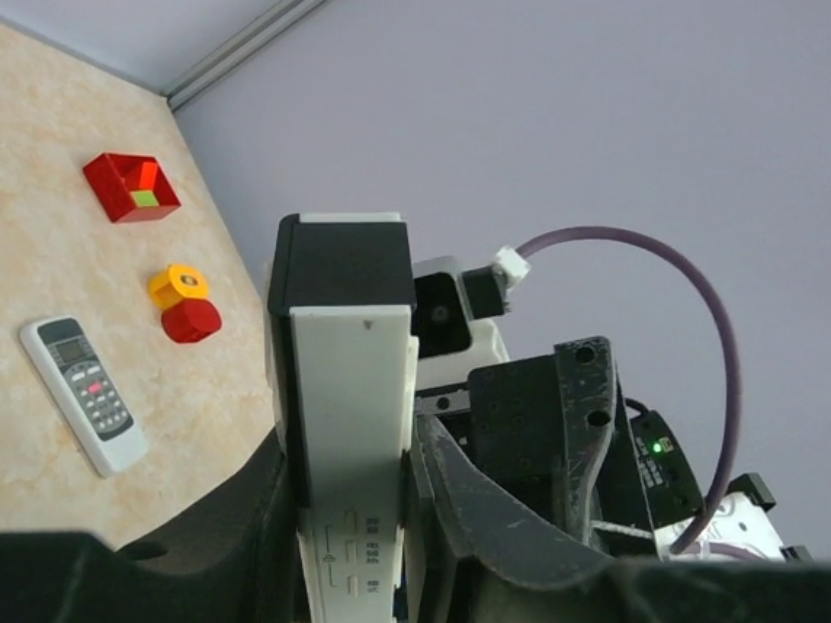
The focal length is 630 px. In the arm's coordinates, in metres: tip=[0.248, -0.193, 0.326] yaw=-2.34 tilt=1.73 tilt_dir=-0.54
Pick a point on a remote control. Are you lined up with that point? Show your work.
Remote control: pixel (70, 366)
Going straight down, the gripper lands: left of the picture
Error right in the picture ≈ 0.022 m
Error up in the picture ≈ 0.284 m
Picture right, in the arm's axes = (cos(yaw), sin(yaw)) = (cos(-2.34), sin(-2.34)) = (-0.696, -0.718)
Picture up, in the arm's axes = (-sin(yaw), cos(yaw)) = (0.718, -0.696)
Move = error right * picture right + error up * picture up = 0.022 * (-0.696, -0.718) + 0.284 * (0.718, -0.696) = (0.189, -0.213) m
New position = tip + move = (0.248, -0.193) + (0.189, -0.213) = (0.437, -0.406) m
Distance to move = sqrt(0.189^2 + (-0.213)^2) = 0.285 m
Lined up (within 0.02 m)? 0.285 >= 0.02, so no
